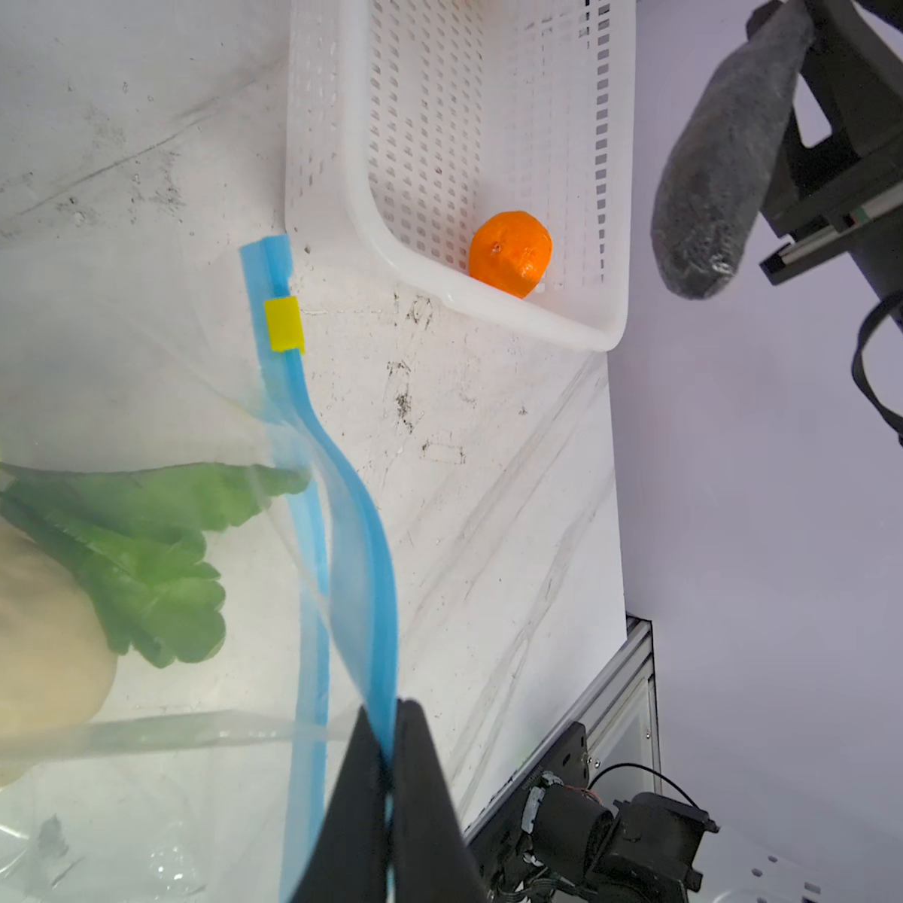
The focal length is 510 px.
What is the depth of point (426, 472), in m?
0.375
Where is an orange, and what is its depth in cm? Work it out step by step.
Pixel: (509, 258)
Endpoints: (475, 234), (547, 266)
Span in the image = √((547 − 475)² + (266 − 234)²) = 79 px
Actual span ≈ 5.8 cm
Distance from the camera = focal length × actual span / span in the image = 510 × 5.8 / 79 = 37.4 cm
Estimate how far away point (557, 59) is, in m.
0.397
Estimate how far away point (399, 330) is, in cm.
35.6
